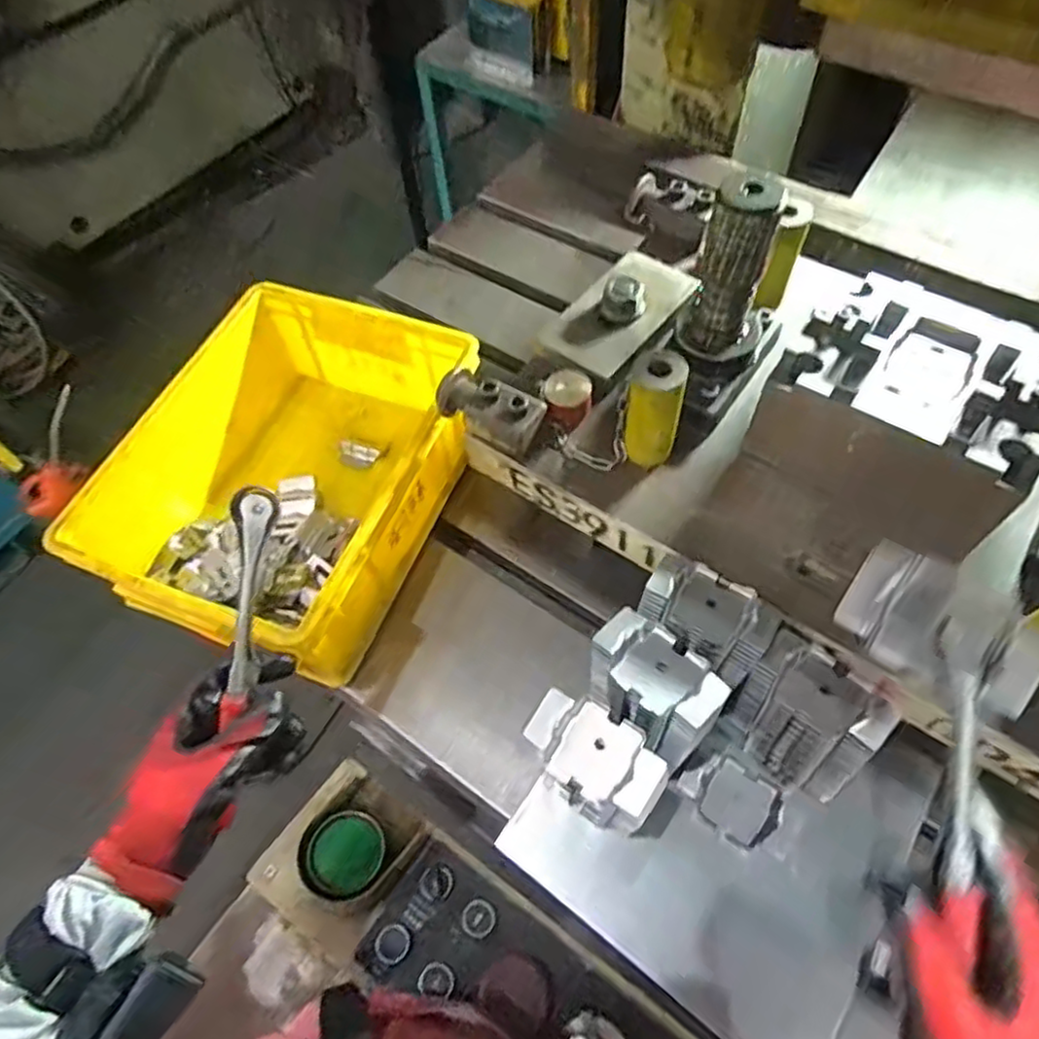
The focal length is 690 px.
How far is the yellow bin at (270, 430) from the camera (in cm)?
66.4
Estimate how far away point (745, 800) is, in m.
0.532
